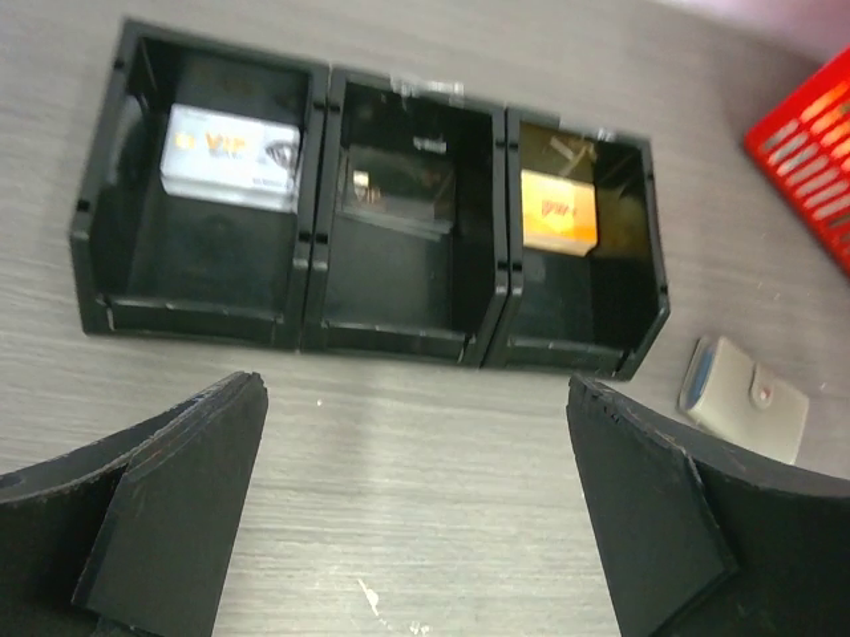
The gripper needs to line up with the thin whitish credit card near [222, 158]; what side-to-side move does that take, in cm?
Should be 13.0 centimetres to the left.

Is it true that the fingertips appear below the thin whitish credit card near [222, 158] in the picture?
Yes.

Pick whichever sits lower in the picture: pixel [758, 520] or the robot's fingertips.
Pixel [758, 520] is lower in the picture.

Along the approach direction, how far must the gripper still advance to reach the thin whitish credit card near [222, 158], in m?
Approx. 0.222 metres.

